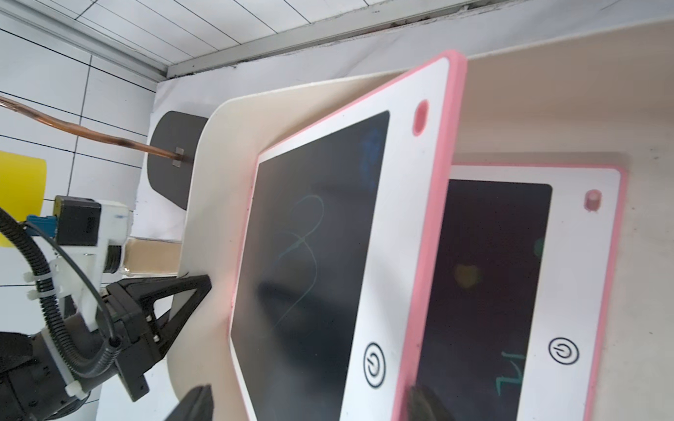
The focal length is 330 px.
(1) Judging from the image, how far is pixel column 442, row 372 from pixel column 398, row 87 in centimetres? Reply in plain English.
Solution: approx 16.7 centimeters
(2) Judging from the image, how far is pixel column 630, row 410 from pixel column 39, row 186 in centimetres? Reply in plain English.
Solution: approx 42.7 centimeters
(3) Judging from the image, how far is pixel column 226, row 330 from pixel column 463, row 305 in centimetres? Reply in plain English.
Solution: approx 22.7 centimeters
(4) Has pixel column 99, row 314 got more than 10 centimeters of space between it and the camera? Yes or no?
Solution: yes
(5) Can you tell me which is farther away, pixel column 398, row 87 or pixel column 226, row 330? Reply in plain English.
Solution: Pixel column 226, row 330, by depth.
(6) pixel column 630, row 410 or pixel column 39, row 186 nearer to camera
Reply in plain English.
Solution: It looks like pixel column 630, row 410 is nearer.
